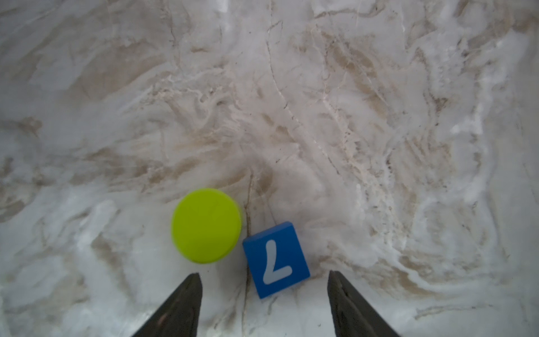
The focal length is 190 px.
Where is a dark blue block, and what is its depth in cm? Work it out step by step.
Position in the image: (276, 259)
Edge pixels: (249, 268), (301, 250)
Apparent size = √((301 − 249)² + (268 − 250)²) = 55 px
True size ≈ 3.0 cm
Depth = focal length × true size / apparent size = 190 × 3.0 / 55 = 10.4 cm
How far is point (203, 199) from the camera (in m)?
0.08
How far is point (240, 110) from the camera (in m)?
0.13
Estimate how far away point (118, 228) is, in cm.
11.4
